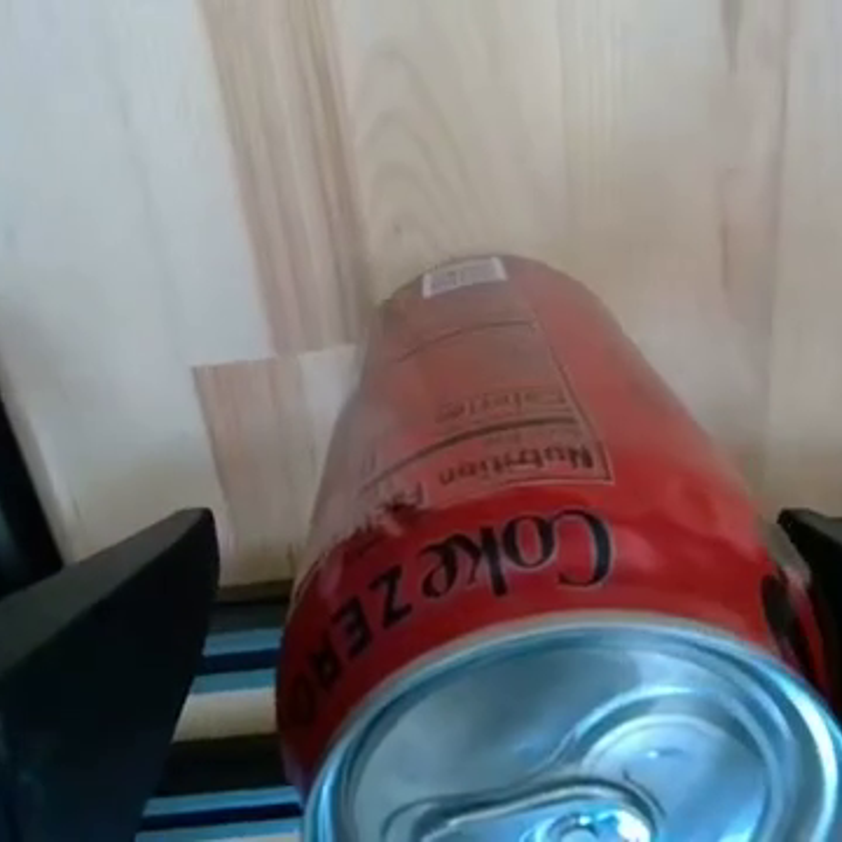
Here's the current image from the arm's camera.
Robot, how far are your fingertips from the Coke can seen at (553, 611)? About 0.042 metres.
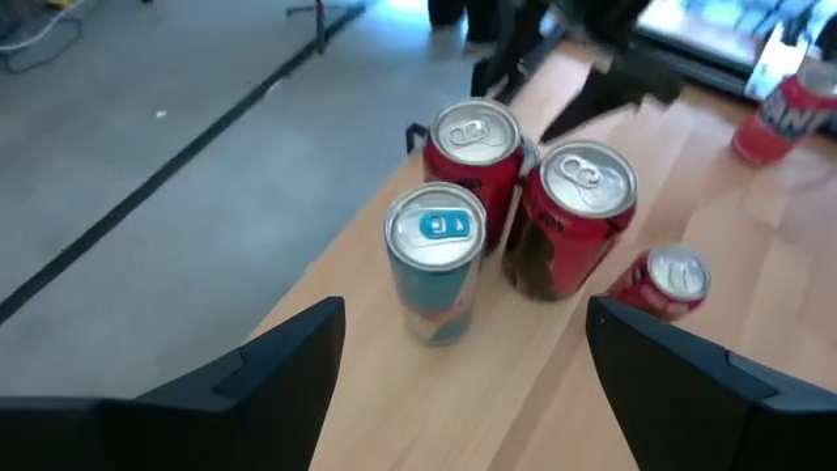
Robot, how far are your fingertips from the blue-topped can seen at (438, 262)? About 0.093 metres.
